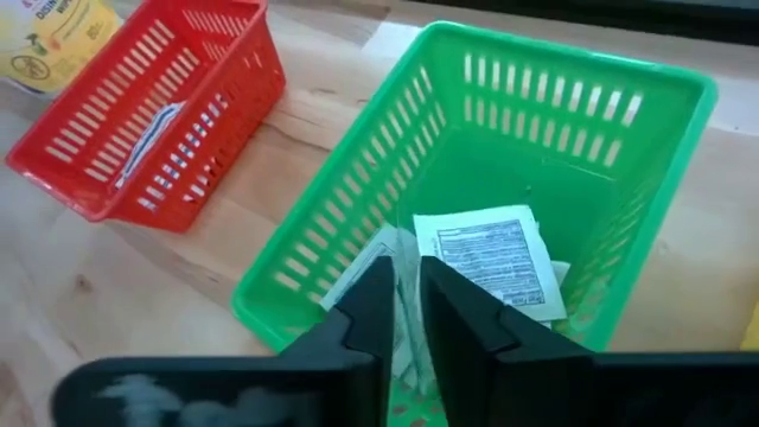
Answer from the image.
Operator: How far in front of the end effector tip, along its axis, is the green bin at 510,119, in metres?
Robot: Around 0.096 m forward.
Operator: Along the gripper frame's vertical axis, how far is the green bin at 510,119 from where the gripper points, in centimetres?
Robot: It's 3.2 cm up.
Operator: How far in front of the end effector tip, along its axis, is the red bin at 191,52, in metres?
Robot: Around 0.223 m forward.
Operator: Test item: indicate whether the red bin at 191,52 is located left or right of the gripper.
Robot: Confirmed: left.
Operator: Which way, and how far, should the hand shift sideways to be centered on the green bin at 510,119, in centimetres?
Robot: It comes to 5.4 cm to the right.
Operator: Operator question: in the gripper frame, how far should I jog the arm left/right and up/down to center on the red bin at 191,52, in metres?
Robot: The gripper should go 0.153 m to the left and 0.067 m up.
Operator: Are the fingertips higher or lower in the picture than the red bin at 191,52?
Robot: The fingertips are lower in the picture.
